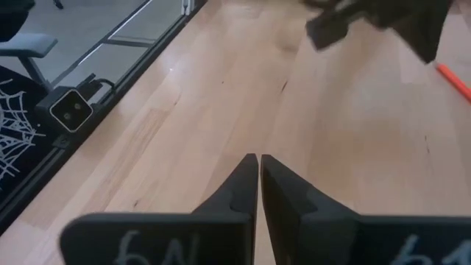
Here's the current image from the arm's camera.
relative position of the orange pencil wrt fingertips in gripper coords
1: 0.26 m left, 0.01 m up and 0.20 m forward 2: 0.26 m right, 0.01 m up and 0.20 m forward
2
